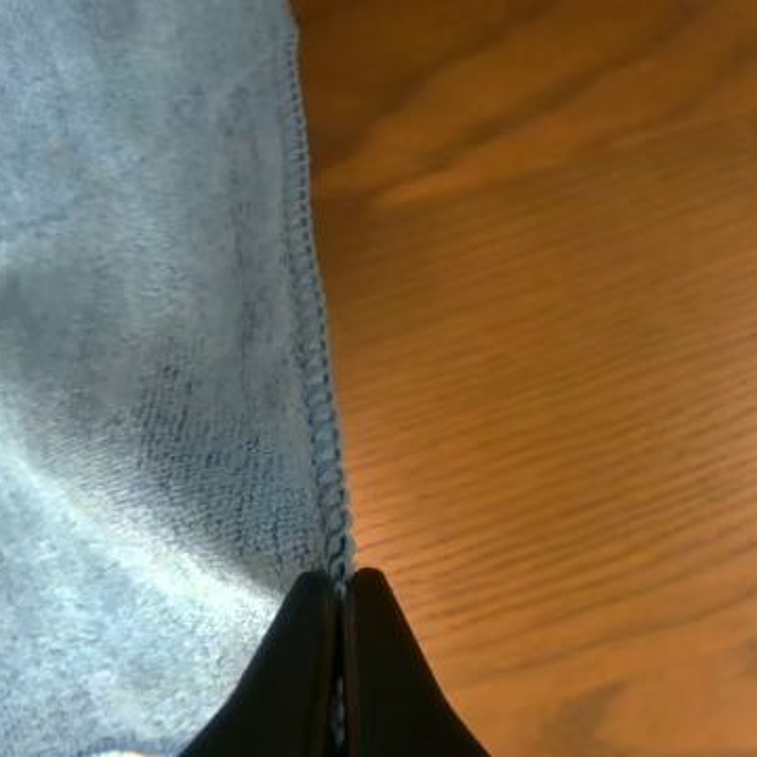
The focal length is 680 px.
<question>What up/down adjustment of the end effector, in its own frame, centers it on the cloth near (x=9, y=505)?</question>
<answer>down: 4.5cm</answer>
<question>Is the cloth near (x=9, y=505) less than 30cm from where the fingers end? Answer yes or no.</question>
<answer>yes</answer>
